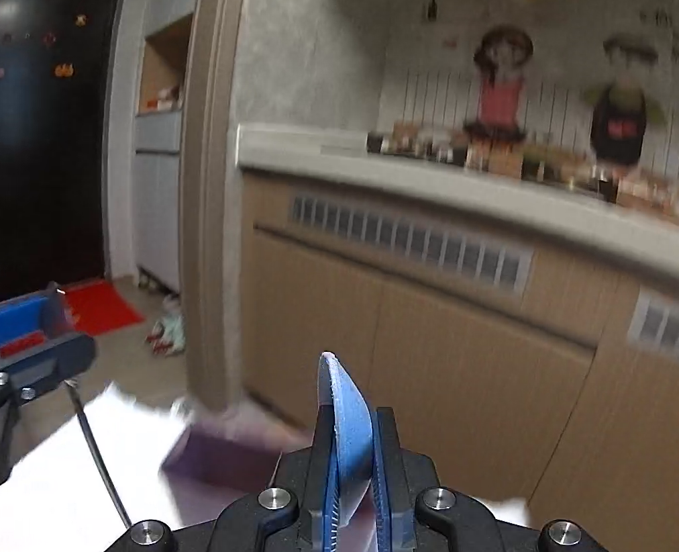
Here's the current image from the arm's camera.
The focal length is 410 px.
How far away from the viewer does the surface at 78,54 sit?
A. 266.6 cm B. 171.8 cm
B
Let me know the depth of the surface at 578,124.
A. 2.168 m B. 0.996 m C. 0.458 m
B
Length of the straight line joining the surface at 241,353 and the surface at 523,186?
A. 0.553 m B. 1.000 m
B
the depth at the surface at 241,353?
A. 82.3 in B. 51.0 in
B
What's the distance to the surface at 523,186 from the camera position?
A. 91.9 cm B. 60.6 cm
B
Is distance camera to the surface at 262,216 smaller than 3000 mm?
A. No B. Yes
B
